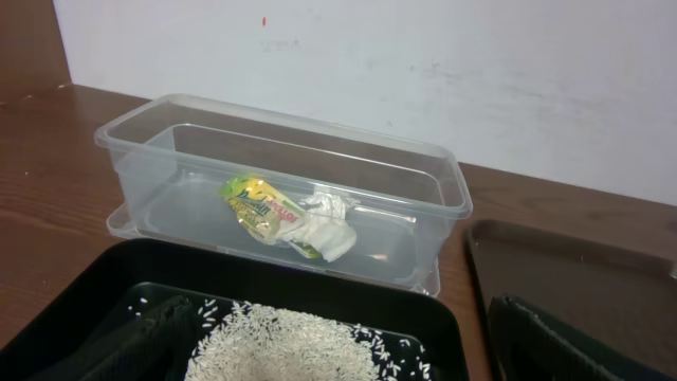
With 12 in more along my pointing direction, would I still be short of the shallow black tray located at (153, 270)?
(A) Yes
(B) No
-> B
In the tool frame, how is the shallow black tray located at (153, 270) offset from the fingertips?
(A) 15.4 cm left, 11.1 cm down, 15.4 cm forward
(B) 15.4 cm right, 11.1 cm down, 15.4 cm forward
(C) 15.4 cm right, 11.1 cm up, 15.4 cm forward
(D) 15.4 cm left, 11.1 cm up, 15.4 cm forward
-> A
